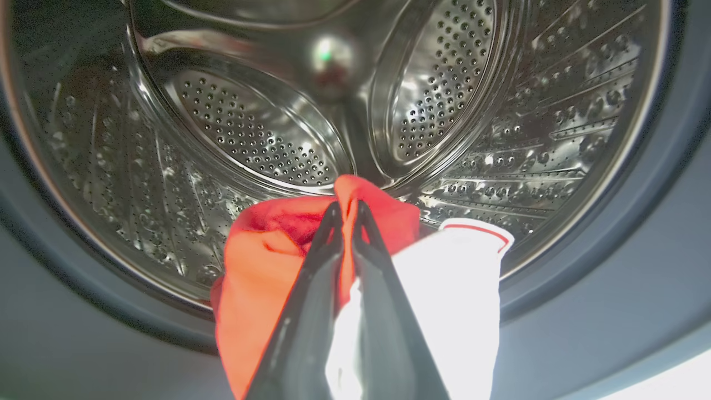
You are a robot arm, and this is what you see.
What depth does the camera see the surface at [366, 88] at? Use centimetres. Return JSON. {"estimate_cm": 41}
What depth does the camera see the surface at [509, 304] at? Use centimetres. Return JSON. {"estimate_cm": 21}
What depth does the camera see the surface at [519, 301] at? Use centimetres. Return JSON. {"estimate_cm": 21}
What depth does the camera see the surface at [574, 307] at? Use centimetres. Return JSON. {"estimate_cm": 18}
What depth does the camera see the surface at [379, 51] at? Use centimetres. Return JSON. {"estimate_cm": 39}
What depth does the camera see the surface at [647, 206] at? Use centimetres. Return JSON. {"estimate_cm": 15}
